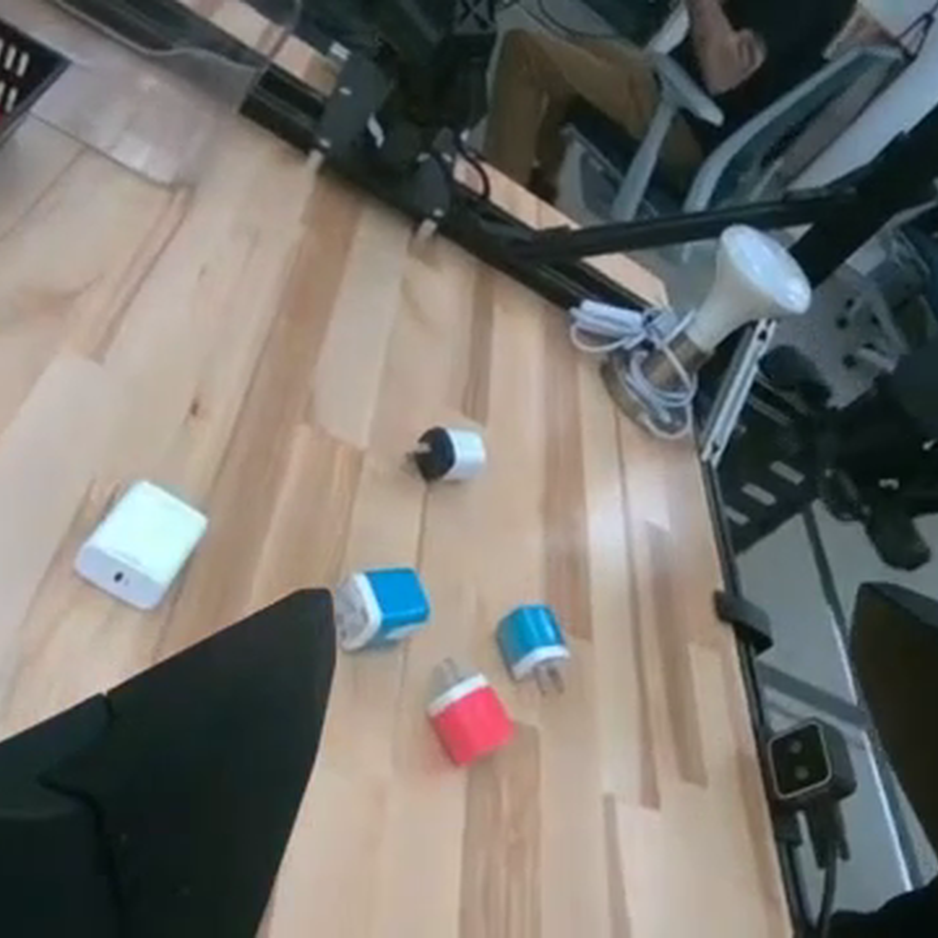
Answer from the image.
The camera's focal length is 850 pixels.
the white charger block at [134, 556] grip opening (centimetres):
3.8
the white charger block at [134, 556] distance to camera (centimetres):
36.6
